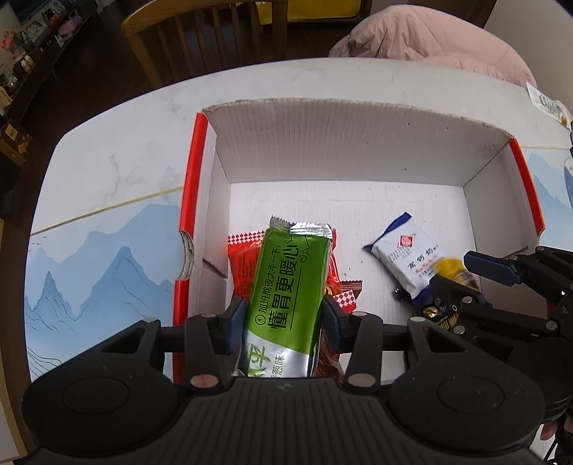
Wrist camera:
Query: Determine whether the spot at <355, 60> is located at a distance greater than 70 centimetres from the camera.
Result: No
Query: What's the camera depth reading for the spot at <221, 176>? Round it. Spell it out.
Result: Twenty-three centimetres
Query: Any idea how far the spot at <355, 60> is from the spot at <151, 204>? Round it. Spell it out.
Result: Thirty-six centimetres
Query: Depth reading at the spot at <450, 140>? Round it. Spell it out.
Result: Twenty centimetres
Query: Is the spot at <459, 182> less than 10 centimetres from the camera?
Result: No
